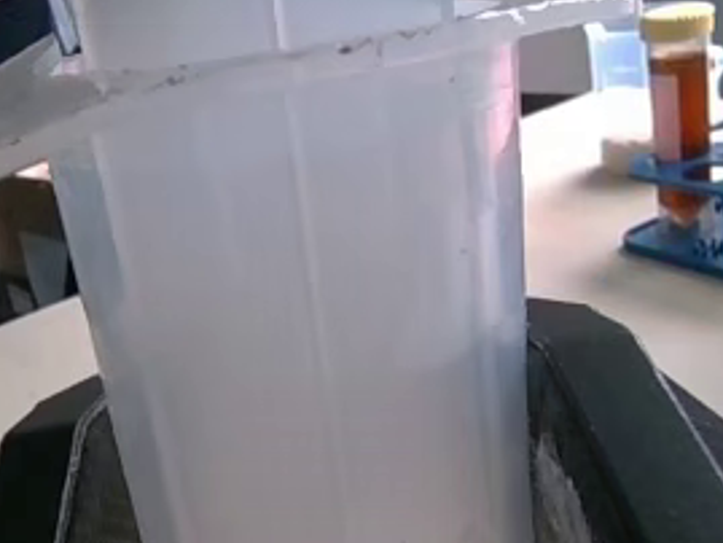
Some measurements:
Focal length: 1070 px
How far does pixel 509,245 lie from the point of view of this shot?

Approx. 80 millimeters

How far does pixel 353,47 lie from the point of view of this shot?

Approx. 70 millimeters

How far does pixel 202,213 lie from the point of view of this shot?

Approx. 70 millimeters

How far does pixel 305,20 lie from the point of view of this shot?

Approx. 71 millimeters

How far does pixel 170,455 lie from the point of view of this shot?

Approx. 77 millimeters

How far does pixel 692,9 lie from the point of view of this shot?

Approx. 581 millimeters

